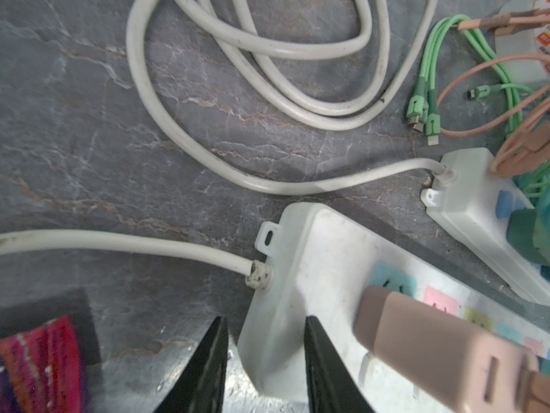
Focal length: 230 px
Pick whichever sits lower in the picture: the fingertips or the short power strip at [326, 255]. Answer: the fingertips
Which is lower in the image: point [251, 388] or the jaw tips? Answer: point [251, 388]
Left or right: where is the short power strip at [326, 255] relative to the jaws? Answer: right
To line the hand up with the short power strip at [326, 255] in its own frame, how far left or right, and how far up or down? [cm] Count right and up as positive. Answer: [2.9, 2.1]
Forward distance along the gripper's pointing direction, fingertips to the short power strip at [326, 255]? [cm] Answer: 1.9
